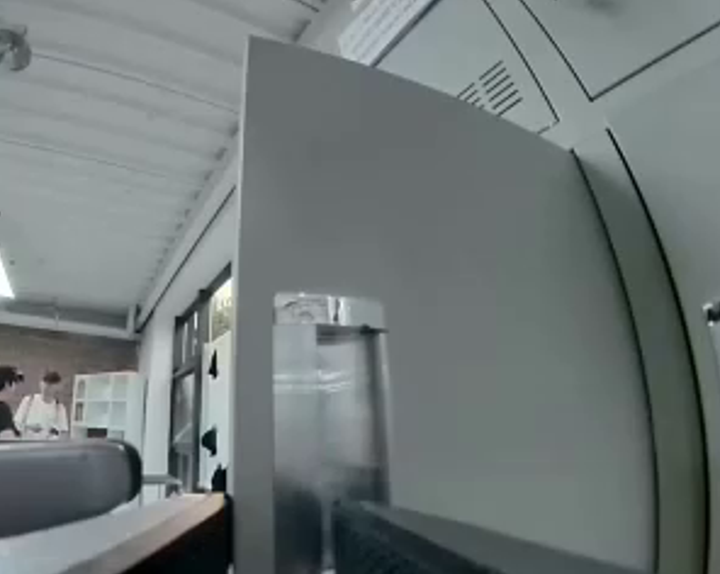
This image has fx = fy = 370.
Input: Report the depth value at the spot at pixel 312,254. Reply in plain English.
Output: Somewhere near 12.6 cm.
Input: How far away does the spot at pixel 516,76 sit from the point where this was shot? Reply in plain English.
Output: The depth is 32.8 cm.
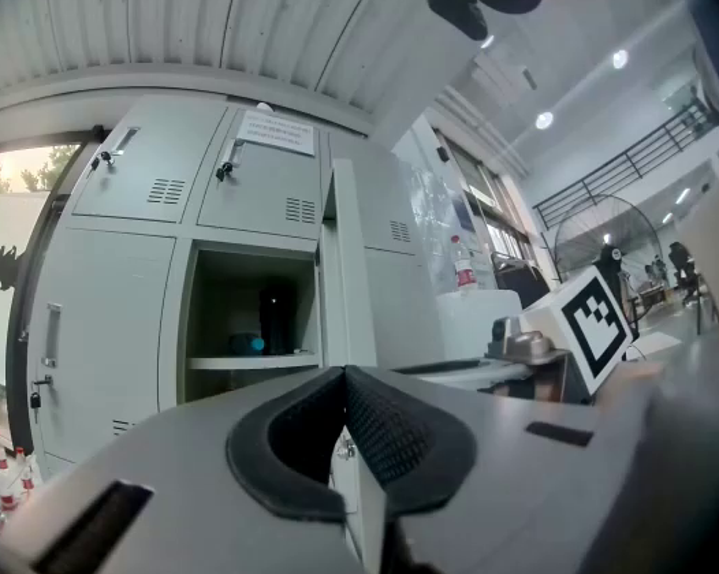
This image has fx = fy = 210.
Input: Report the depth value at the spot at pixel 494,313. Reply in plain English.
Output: Somewhere near 60.8 cm.
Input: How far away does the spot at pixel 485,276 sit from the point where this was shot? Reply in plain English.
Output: The depth is 167.7 cm.
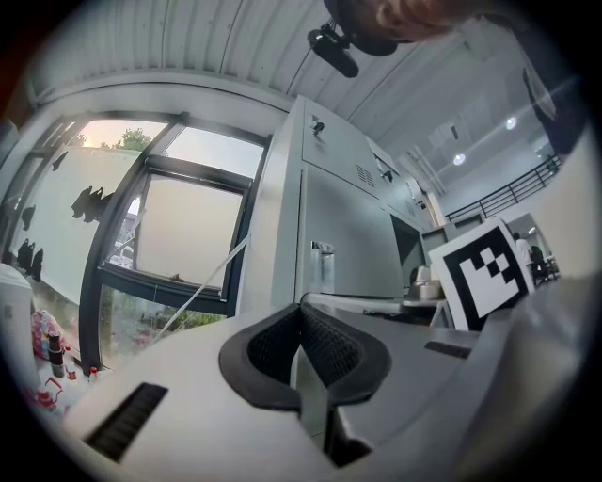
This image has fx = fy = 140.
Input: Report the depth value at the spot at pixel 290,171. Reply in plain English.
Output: Somewhere near 24.0 cm.
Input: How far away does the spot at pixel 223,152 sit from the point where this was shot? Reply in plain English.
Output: The depth is 107.9 cm.
